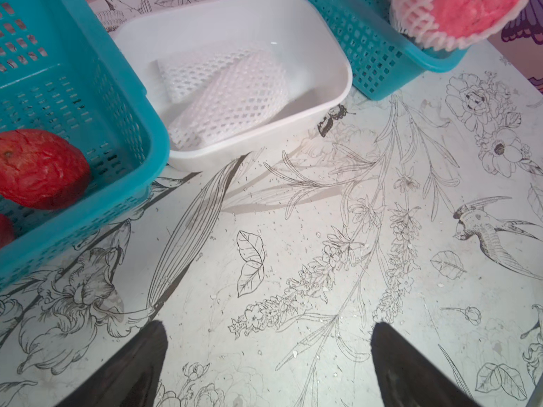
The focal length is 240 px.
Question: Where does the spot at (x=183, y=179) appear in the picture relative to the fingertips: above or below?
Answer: The spot at (x=183, y=179) appears above the fingertips in the picture.

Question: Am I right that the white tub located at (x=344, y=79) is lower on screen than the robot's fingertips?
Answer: No.

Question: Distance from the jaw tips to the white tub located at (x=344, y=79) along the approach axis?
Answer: Estimated 24.4 centimetres.

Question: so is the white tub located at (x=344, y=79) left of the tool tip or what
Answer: no

